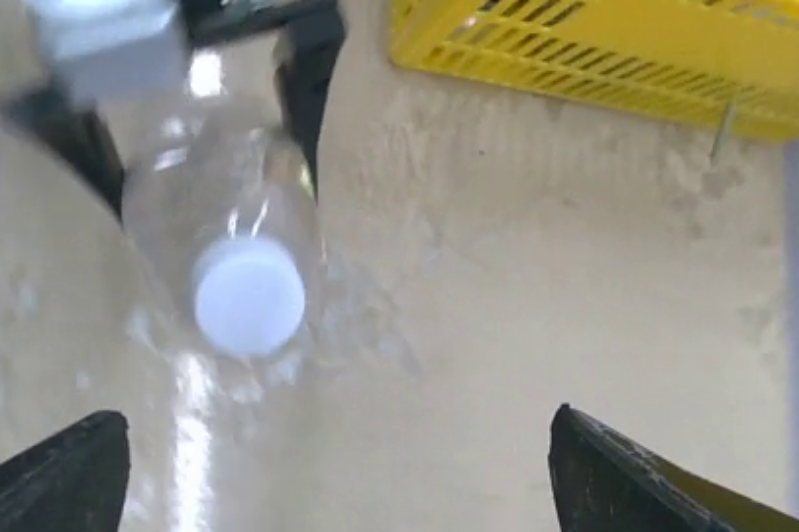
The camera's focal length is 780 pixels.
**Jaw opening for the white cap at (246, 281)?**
4.0 cm

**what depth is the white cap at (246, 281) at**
26.8 cm

